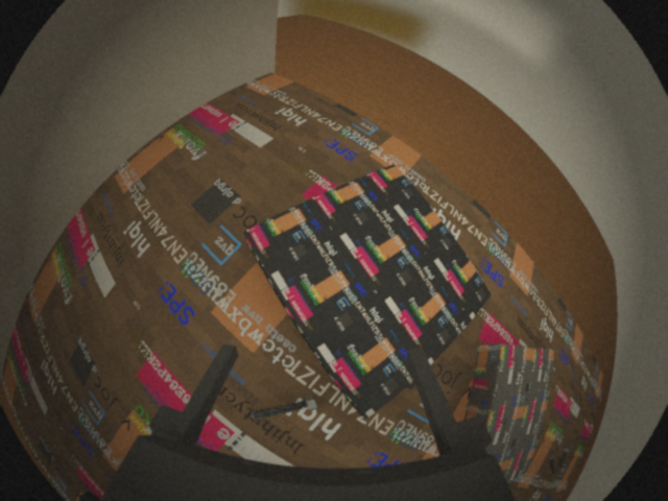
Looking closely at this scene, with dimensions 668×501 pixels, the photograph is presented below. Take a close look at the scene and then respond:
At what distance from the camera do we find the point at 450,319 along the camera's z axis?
7.89 inches

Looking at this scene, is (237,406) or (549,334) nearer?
(237,406)

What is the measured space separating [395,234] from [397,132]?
1.778 m

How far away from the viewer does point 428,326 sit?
0.638ft

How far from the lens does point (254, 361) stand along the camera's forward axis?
20.0cm

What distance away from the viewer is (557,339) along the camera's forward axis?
27.3 cm

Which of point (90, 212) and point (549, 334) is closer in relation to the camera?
point (90, 212)

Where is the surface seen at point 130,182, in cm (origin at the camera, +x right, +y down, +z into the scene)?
(-31.1, -10.5, 24.1)

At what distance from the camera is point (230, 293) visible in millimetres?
220

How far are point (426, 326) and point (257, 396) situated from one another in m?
0.179

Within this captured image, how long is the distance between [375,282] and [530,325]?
0.320 meters

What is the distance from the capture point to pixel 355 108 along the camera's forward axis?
168.7 cm

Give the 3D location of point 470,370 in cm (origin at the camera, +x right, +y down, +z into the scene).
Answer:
(17.6, 15.4, 23.1)

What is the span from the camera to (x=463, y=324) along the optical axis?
0.660 ft

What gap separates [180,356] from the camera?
0.184m

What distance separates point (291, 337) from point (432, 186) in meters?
0.296

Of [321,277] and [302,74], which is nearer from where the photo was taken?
[321,277]

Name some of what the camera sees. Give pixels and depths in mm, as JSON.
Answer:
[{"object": "box", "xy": [370, 282], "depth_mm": 201}, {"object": "bolt", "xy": [286, 408], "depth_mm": 179}]
